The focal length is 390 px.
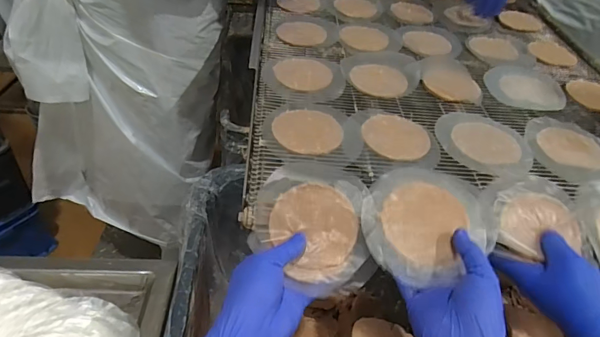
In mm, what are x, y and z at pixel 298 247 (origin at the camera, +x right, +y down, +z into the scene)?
(-1, 74, 366)

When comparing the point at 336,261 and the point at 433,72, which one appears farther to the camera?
the point at 433,72

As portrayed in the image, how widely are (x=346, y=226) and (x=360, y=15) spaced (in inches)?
20.78

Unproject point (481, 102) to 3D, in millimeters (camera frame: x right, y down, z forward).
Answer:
(270, -98, 578)

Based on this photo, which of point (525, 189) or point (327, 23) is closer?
point (525, 189)

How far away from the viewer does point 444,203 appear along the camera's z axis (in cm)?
39.5

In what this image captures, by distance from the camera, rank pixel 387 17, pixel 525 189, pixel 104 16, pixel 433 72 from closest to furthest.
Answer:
pixel 525 189 < pixel 433 72 < pixel 104 16 < pixel 387 17

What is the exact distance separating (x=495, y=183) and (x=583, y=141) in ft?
0.65

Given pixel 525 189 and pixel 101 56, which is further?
pixel 101 56

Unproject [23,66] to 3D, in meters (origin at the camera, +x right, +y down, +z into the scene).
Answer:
(-0.491, -0.181, 0.691)

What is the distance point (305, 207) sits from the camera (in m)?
0.39

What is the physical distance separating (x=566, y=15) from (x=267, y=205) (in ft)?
2.79

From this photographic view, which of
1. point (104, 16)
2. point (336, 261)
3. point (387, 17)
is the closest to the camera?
point (336, 261)

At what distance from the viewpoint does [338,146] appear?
1.531ft

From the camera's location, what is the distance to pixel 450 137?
50.3 cm

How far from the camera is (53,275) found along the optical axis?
0.52 m

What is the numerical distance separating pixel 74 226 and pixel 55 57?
1.22 m

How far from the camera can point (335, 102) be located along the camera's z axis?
21.37 inches

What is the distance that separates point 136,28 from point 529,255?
672 mm

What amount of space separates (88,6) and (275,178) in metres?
0.54

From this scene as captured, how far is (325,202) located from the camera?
38.9 centimetres

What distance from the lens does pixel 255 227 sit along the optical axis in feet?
1.26

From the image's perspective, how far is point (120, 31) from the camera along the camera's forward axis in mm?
688
